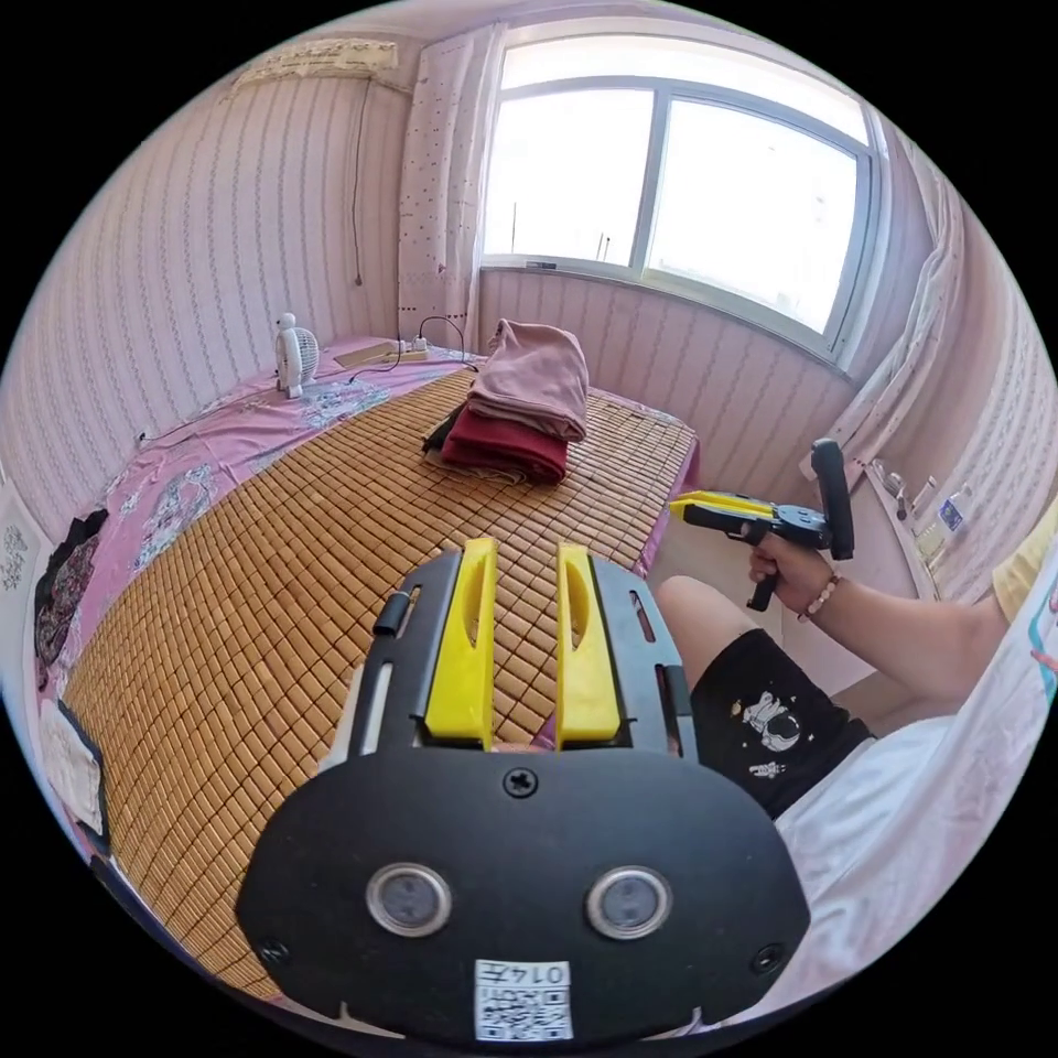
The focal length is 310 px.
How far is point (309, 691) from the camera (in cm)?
40.5
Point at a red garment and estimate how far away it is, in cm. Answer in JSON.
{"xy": [475, 439], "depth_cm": 73.4}
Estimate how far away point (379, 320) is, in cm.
206.6
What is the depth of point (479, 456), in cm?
77.5
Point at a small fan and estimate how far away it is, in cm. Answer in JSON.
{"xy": [295, 347], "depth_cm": 100.8}
